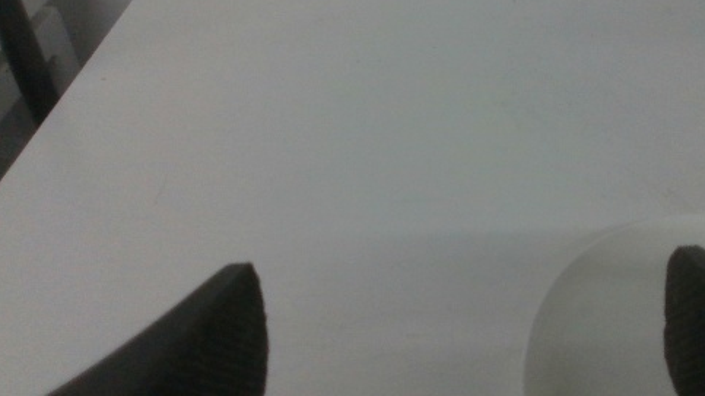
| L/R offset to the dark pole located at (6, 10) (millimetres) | left 252 |
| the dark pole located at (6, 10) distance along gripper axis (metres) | 0.27 |
